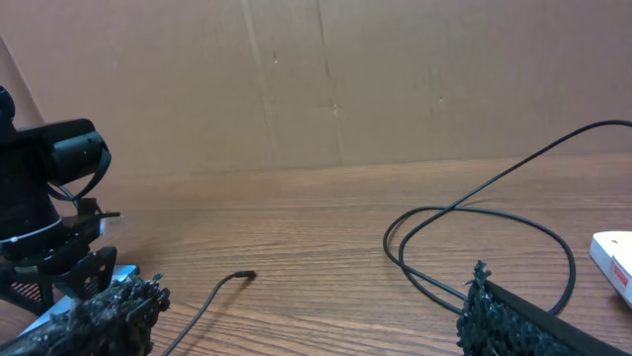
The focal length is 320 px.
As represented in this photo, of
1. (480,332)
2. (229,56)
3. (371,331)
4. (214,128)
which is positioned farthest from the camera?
(214,128)

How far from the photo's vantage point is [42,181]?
1.136 ft

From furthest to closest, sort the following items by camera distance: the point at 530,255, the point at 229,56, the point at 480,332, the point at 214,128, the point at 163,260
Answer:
the point at 214,128 > the point at 229,56 > the point at 163,260 > the point at 530,255 > the point at 480,332

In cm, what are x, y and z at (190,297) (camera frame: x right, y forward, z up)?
(-14.9, 38.5, -14.5)

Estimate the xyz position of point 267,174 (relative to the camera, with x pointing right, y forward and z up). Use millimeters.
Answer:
(-99, 690, 5)

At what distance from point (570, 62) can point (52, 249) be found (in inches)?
28.28

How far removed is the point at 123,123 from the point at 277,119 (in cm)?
41.6

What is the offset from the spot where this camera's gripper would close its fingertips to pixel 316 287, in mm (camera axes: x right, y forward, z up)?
(4, 266, -89)

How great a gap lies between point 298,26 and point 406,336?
51.3 cm

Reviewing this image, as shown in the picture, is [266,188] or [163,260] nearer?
[163,260]

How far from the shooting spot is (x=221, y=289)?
0.388 metres

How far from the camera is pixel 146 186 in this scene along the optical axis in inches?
30.29

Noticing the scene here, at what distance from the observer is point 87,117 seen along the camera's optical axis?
2.676ft

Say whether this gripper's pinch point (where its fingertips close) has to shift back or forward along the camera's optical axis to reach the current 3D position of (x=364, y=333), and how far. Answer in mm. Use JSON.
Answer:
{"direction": "forward", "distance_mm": 200}

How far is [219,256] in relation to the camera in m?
0.450

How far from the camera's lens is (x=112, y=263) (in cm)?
38.2

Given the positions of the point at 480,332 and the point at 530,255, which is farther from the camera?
the point at 530,255

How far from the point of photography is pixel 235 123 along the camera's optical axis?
2.272 ft

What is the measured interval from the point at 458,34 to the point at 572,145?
0.854ft

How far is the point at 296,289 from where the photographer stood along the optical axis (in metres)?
0.363

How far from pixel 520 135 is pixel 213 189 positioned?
0.581m

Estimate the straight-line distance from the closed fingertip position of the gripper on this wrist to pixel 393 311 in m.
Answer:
0.250

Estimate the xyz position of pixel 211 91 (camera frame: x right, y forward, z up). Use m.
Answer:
(-0.215, 0.678, 0.180)

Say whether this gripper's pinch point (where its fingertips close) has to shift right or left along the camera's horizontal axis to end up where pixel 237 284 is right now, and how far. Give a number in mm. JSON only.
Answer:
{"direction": "left", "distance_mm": 93}

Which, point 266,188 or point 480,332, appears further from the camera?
point 266,188

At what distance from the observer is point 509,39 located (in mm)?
486

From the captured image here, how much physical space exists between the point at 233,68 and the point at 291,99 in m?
0.135
